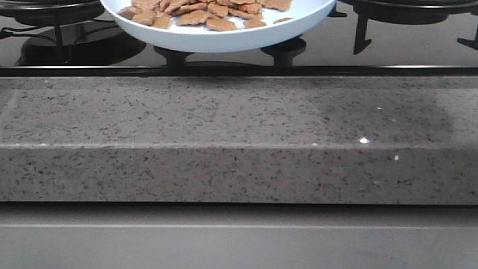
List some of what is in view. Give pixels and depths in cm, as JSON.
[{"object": "brown meat slices pile", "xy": [232, 1], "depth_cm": 30.0}]
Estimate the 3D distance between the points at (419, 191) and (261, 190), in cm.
9.0
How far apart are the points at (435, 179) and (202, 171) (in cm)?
13.1
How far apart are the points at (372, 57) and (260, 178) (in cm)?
28.7
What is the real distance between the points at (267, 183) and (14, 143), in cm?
14.4
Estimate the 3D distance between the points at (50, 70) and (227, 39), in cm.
14.6
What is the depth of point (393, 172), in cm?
23.6
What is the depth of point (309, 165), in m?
0.236
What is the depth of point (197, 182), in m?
0.242
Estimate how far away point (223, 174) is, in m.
0.240
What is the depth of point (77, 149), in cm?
23.5
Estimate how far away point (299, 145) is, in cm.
23.2
